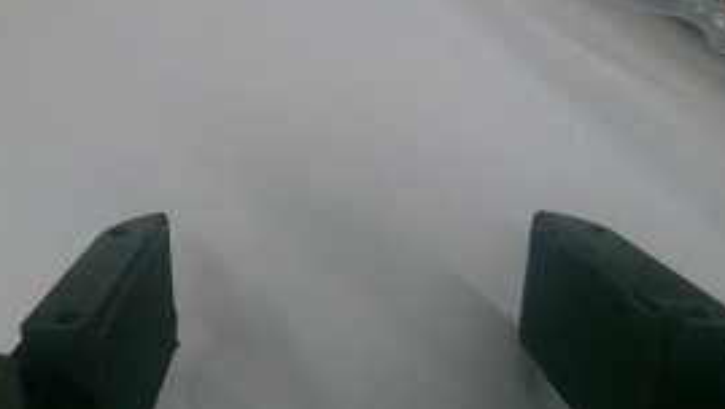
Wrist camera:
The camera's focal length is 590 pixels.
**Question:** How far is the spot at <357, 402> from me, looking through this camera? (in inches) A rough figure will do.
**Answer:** The spot at <357, 402> sits 4 in from the camera.

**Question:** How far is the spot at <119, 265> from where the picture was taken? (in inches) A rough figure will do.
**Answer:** The distance between the lens and the spot at <119, 265> is 3 in.

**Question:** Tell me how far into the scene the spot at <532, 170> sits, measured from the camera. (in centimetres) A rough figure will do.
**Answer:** In this image, the depth of the spot at <532, 170> is roughly 14 cm.

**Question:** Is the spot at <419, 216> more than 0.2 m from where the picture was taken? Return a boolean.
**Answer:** False

